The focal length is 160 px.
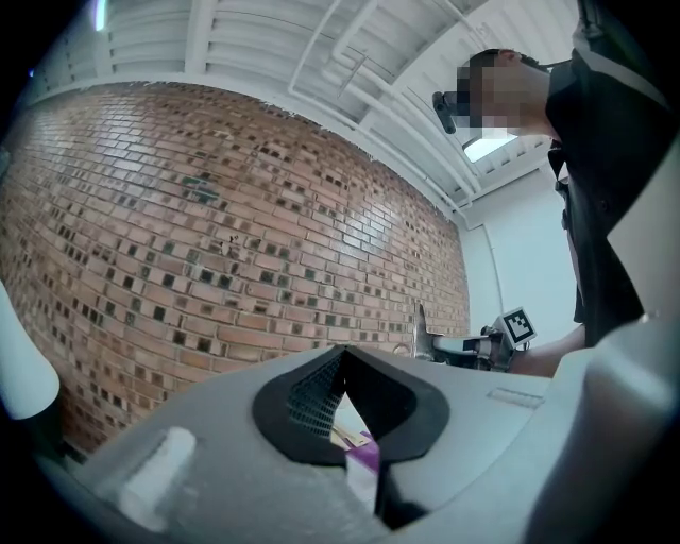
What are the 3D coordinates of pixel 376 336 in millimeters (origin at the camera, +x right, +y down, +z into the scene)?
(188, 364, 805)

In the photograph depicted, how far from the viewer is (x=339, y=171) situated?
3.167 feet

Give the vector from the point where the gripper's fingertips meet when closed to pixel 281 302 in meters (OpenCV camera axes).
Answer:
(-0.248, 0.084, 0.502)

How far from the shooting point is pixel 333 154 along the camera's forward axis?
980mm

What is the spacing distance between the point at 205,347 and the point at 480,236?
8.355 feet

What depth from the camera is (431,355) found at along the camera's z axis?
0.27 metres

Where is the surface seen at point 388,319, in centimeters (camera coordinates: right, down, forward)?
(26.9, 29.4, 87.3)

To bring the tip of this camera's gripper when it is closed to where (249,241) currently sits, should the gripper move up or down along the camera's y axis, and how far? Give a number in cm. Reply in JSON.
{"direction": "up", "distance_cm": 16.0}

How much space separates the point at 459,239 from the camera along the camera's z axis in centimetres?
180.7

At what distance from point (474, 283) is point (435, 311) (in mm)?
909

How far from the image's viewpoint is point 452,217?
6.151 ft

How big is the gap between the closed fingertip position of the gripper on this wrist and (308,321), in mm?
585

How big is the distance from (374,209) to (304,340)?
0.89 metres

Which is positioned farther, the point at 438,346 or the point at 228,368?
the point at 228,368

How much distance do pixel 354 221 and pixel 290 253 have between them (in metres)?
0.43

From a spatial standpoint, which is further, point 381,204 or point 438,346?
point 381,204

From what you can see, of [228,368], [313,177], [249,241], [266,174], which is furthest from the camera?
[313,177]

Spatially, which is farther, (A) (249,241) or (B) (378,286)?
(B) (378,286)

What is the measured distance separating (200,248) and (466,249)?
8.027 feet

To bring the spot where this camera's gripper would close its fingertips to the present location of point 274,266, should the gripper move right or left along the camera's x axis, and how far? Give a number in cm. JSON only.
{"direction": "left", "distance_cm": 28.1}

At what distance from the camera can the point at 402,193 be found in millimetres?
1297

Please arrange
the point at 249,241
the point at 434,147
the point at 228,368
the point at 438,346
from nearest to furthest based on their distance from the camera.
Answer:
the point at 438,346
the point at 228,368
the point at 249,241
the point at 434,147

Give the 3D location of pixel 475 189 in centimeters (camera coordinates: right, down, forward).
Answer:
(158.4, -92.5, 145.9)

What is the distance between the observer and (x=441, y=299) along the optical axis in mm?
1225

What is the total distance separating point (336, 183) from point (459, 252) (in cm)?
169.2

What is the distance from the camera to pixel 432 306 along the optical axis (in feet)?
3.71

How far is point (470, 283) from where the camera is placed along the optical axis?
1587mm
